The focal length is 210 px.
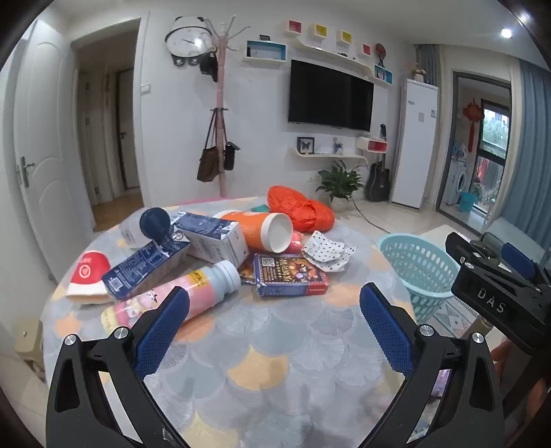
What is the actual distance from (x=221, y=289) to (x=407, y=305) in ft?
0.77

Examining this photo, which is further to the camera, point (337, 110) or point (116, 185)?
point (116, 185)

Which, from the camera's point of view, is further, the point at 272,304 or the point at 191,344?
the point at 272,304

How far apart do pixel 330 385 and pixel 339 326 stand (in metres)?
0.07

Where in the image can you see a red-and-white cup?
(89, 275)

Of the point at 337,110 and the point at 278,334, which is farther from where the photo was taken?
the point at 337,110

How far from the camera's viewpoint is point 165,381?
0.14 meters

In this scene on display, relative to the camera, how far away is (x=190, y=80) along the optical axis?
4.137 ft

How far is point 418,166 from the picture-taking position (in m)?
2.13

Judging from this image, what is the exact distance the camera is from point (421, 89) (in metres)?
1.66

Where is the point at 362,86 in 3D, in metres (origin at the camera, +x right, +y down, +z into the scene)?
(0.938, -1.526, 1.766)

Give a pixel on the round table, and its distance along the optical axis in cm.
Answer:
(261,347), 18.6 cm

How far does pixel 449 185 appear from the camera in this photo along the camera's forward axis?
247.3 cm

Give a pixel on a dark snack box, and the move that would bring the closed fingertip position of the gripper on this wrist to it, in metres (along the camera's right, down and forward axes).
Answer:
(289, 275), offset (0.017, 0.022, 0.120)

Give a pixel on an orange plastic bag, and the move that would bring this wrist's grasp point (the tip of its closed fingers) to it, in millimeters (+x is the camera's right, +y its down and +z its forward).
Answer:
(299,207), offset (42, -71, 235)

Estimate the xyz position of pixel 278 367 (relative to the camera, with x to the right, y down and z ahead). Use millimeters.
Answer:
(2, 130, 168)

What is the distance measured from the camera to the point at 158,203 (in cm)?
163.7

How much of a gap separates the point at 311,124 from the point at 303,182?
0.59 meters

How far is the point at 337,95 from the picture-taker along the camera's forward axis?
1.73 metres

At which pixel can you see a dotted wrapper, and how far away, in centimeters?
(327, 251), 29.7 centimeters

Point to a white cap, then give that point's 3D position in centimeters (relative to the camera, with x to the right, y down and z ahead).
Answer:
(231, 276), at (-4.9, 5.4, 22.9)

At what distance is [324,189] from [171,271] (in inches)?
84.04

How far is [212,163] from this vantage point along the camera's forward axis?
4.608 ft
